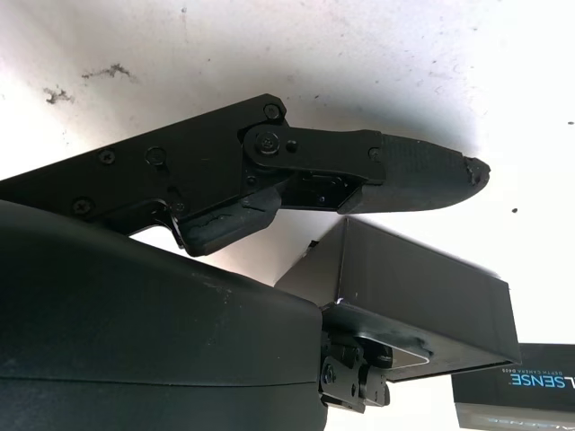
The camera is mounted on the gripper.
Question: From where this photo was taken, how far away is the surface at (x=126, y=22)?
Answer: 103 millimeters

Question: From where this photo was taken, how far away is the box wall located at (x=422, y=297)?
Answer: 135 millimeters

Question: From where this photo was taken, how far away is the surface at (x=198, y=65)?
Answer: 108 millimeters

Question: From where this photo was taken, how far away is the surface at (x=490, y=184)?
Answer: 121 millimeters

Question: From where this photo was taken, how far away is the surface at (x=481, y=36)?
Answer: 87 millimeters

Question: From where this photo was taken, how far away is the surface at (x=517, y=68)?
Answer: 91 millimeters

